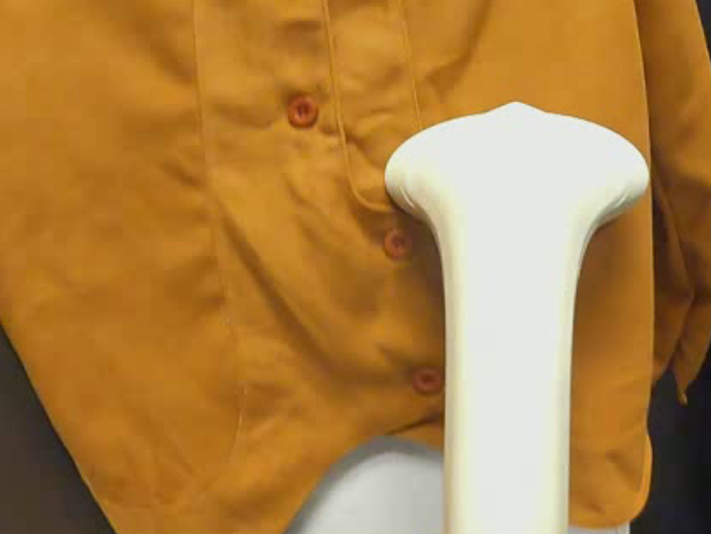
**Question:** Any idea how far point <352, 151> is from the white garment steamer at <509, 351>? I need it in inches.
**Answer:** Close to 7.4 in.

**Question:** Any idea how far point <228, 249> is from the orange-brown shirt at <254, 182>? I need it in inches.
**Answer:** Close to 1.6 in.

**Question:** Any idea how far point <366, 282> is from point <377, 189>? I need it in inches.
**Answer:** Close to 2.2 in.

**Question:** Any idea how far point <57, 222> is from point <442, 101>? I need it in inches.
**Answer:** Close to 8.6 in.

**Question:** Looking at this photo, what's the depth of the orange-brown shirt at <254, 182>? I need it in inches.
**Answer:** Around 11.4 in.

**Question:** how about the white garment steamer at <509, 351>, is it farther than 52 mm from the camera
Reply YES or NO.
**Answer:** YES

